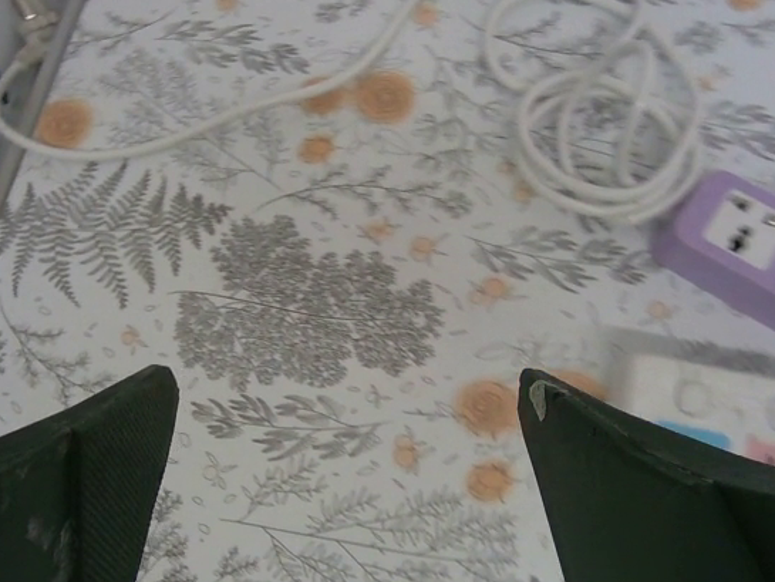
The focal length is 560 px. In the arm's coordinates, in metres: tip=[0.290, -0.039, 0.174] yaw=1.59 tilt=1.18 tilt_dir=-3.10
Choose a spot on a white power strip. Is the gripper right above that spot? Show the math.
White power strip: at (708, 394)
Spot straight below the gripper: (365, 435)
Offset right in the picture ≈ 0.166 m
Offset up in the picture ≈ 0.015 m
Picture right, in the arm's axes = (cos(yaw), sin(yaw)) = (cos(1.59), sin(1.59)) = (-0.019, 1.000)
Picture up, in the arm's axes = (-sin(yaw), cos(yaw)) = (-1.000, -0.019)
Move = offset right × picture right + offset up × picture up = 0.166 × (-0.019, 1.000) + 0.015 × (-1.000, -0.019) = (-0.018, 0.166) m
New position = tip + move = (0.290, -0.039) + (-0.018, 0.166) = (0.272, 0.127) m
Distance to move = √((-0.018)² + 0.166²) = 0.167 m
Lined up (within 0.02 m)? 0.167 ≥ 0.02, so no
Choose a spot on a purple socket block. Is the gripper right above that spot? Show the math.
Purple socket block: at (737, 244)
Spot straight below the gripper: (365, 435)
Offset right in the picture ≈ 0.193 m
Offset up in the picture ≈ 0.091 m
Picture right, in the arm's axes = (cos(yaw), sin(yaw)) = (cos(1.59), sin(1.59)) = (-0.019, 1.000)
Picture up, in the arm's axes = (-sin(yaw), cos(yaw)) = (-1.000, -0.019)
Move = offset right × picture right + offset up × picture up = 0.193 × (-0.019, 1.000) + 0.091 × (-1.000, -0.019) = (-0.095, 0.191) m
New position = tip + move = (0.290, -0.039) + (-0.095, 0.191) = (0.195, 0.152) m
Distance to move = √((-0.095)² + 0.191²) = 0.213 m
Lined up (within 0.02 m)? 0.213 ≥ 0.02, so no
